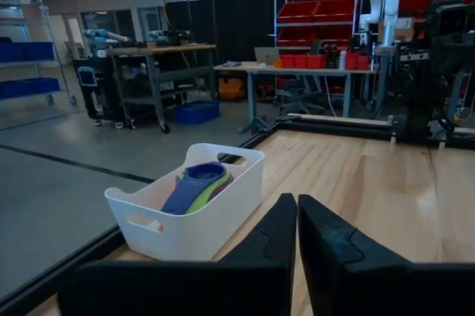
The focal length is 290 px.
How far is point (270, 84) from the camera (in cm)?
442.6
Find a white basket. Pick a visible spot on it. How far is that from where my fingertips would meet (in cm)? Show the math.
Where the fingertips would meet: at (301, 210), depth ~ 11.0 cm
White basket: at (196, 233), depth ~ 30.7 cm
Forward = object depth - fingertip depth = 30.7 - 11.0 = 19.7 cm
Right of the fingertips ~ -9.5 cm
Down from the fingertips ~ 5.9 cm
Total distance = sqrt(forward**2 + right**2 + down**2) = sqrt(19.7**2 + (-9.5)**2 + 5.9**2) = 22.7 cm
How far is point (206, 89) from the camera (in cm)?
443.0
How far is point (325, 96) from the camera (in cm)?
354.0
